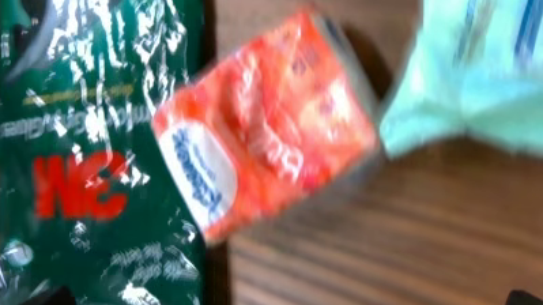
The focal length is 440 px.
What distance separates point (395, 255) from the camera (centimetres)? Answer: 14.9 cm.
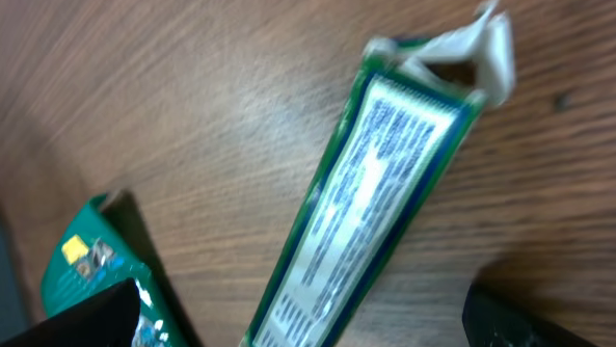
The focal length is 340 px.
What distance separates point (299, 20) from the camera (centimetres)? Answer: 11.3 cm.
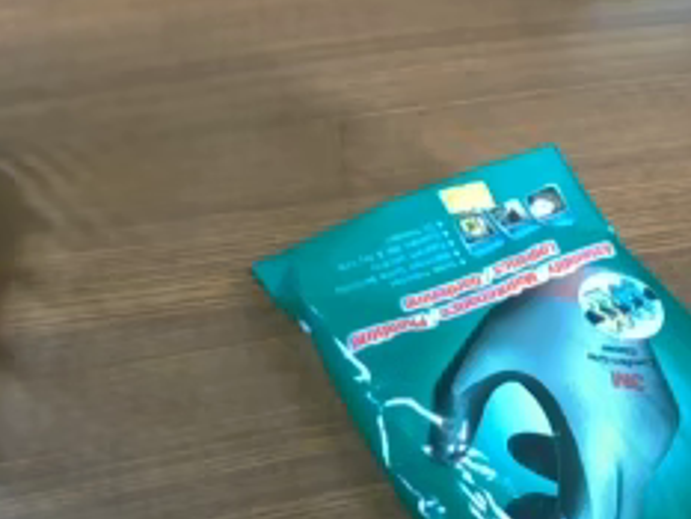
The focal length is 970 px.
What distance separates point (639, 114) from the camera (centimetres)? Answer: 44.7 cm.
